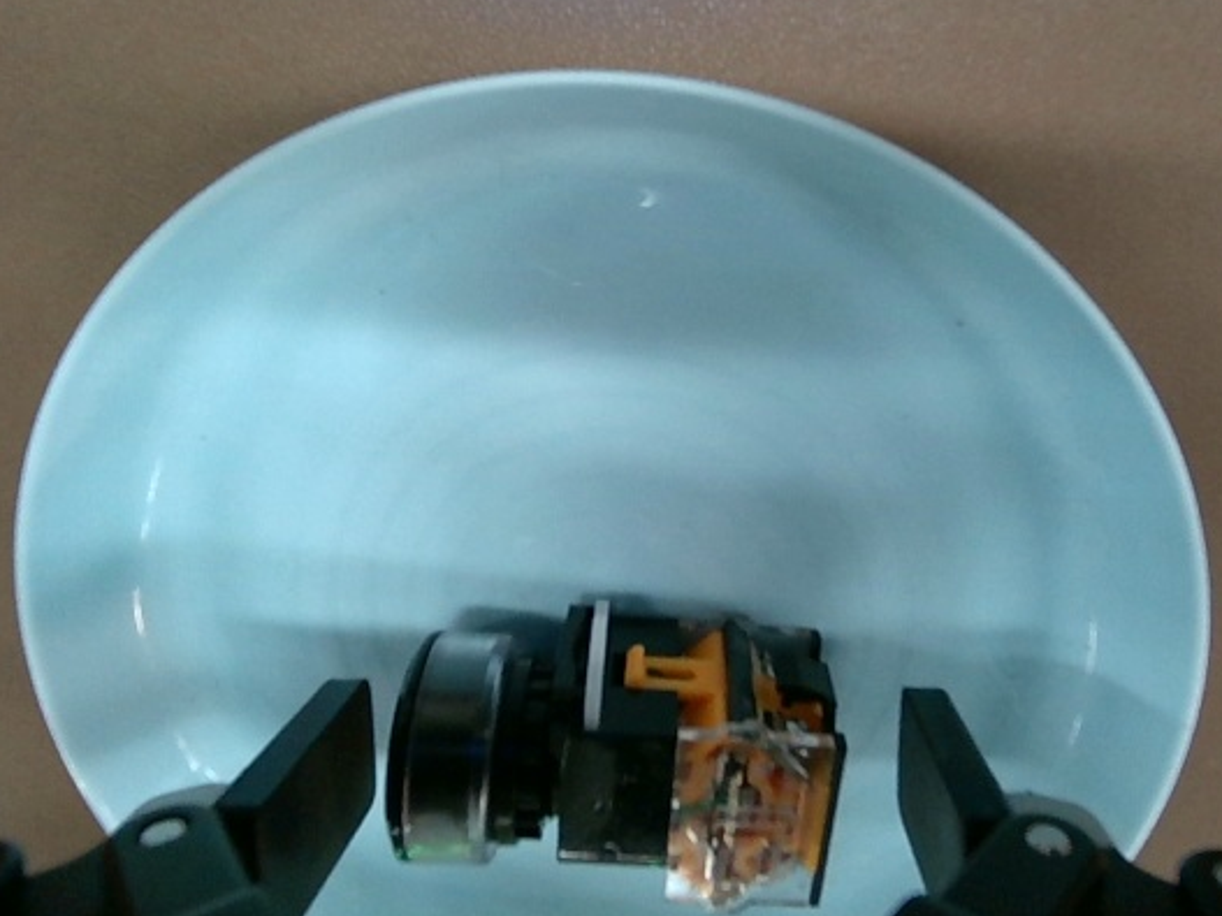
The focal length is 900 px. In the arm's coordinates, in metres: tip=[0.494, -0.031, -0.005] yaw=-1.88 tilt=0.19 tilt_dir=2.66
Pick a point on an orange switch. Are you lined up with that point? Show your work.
Orange switch: at (617, 759)
Where the gripper would land: (644, 708)
Error right in the image ~ -0.001 m
Error up in the image ~ 0.016 m (measured in the arm's xy plane; from this camera angle, the point appears below the landing spot)
Image right, in the arm's axes = (cos(yaw), sin(yaw)) = (cos(-1.88), sin(-1.88)) = (-0.304, -0.953)
Image up, in the arm's axes = (-sin(yaw), cos(yaw)) = (0.953, -0.304)
Move = error right * image right + error up * image up = -0.001 * (-0.304, -0.953) + 0.016 * (0.953, -0.304) = (0.016, -0.004) m
Goal = tip + move = (0.494, -0.031) + (0.016, -0.004) = (0.510, -0.035) m
Length of the move = sqrt(0.016**2 + (-0.004)**2) = 0.016 m
Lined up (within 0.02 m)? 0.016 < 0.02, so yes
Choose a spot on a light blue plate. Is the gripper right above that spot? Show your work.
Light blue plate: at (604, 355)
Where the gripper would land: (644, 708)
Error right in the image ~ -0.005 m
Error up in the image ~ 0.068 m
Image right, in the arm's axes = (cos(yaw), sin(yaw)) = (cos(-1.88), sin(-1.88)) = (-0.304, -0.953)
Image up, in the arm's axes = (-sin(yaw), cos(yaw)) = (0.953, -0.304)
Move = error right * image right + error up * image up = -0.005 * (-0.304, -0.953) + 0.068 * (0.953, -0.304) = (0.066, -0.016) m
Goal = tip + move = (0.494, -0.031) + (0.066, -0.016) = (0.560, -0.047) m
Length of the move = sqrt(0.066**2 + (-0.016)**2) = 0.068 m
Lined up (within 0.02 m)? 0.068 >= 0.02, so no
